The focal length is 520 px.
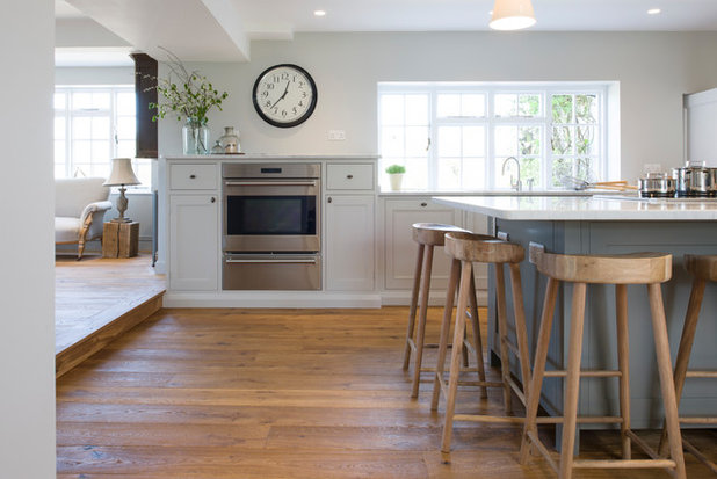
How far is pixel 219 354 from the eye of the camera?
9.32ft

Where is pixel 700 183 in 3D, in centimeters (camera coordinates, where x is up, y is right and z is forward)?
(23, 144, 218)

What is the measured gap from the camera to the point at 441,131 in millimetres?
4910

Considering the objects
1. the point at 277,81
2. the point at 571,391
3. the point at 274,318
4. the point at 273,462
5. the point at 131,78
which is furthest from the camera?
the point at 131,78

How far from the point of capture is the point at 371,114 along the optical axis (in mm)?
4602

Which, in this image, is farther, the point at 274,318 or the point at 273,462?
the point at 274,318

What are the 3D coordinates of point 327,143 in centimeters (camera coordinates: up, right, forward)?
(86, -27, 461)

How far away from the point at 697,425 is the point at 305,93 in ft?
12.4

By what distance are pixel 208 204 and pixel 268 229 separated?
0.50 metres

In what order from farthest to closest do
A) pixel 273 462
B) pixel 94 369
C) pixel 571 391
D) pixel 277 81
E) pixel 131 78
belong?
pixel 131 78 > pixel 277 81 > pixel 94 369 > pixel 273 462 > pixel 571 391

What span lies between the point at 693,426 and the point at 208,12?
341cm

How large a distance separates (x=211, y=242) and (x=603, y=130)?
368 cm

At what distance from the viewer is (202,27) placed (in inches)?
145

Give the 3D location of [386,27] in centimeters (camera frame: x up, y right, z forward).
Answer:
(183, 24, 445)

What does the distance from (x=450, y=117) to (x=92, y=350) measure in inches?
141

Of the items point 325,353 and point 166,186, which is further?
point 166,186

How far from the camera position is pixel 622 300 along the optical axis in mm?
1583

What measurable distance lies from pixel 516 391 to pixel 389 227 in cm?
237

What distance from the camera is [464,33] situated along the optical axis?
15.1 feet

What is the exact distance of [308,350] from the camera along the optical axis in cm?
292

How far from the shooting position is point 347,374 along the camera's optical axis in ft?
8.28

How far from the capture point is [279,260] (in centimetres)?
403

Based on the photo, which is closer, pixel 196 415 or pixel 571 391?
pixel 571 391
